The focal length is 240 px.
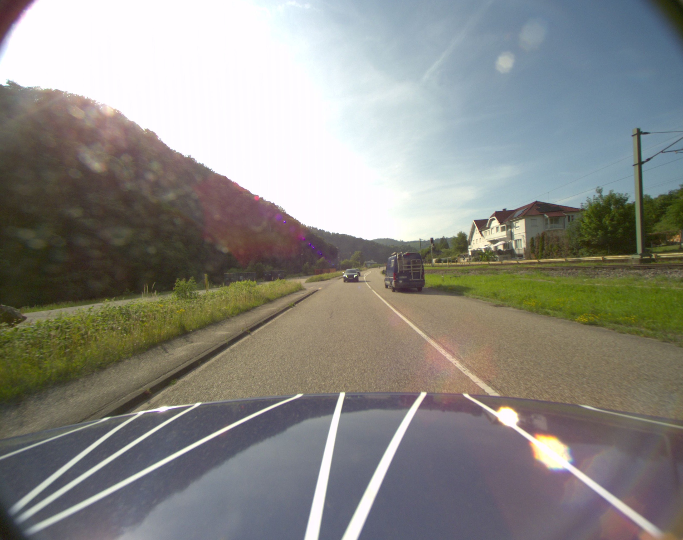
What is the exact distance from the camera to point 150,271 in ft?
258

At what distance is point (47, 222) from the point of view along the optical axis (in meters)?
60.6

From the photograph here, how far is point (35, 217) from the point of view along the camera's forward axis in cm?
5825

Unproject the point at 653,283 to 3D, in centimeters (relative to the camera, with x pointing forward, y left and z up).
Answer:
(912, -1180, -43)

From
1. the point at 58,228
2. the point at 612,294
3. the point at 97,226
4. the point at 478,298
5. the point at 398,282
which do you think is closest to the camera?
the point at 612,294

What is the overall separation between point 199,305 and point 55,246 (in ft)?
271

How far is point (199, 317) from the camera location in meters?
7.21

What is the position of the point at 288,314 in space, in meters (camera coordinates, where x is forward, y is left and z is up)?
(9.34, 2.13, -1.64)

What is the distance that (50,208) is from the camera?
2354 inches

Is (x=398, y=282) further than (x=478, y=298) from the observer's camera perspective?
Yes

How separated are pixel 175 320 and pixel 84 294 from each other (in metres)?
83.7

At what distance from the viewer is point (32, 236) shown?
52.8 m

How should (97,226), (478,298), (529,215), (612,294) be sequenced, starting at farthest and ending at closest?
(97,226) → (529,215) → (478,298) → (612,294)

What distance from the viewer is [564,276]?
529 inches

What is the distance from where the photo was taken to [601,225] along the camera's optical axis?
87.0 feet

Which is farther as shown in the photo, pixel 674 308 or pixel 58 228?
pixel 58 228

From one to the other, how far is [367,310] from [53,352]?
8157mm

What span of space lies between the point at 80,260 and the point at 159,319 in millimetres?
91282

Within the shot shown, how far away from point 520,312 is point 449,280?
1286 cm

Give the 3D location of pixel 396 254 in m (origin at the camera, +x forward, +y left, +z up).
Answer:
(14.75, -3.31, 1.11)

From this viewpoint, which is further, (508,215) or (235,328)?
(508,215)

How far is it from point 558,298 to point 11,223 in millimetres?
95996

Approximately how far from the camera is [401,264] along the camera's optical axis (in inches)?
529
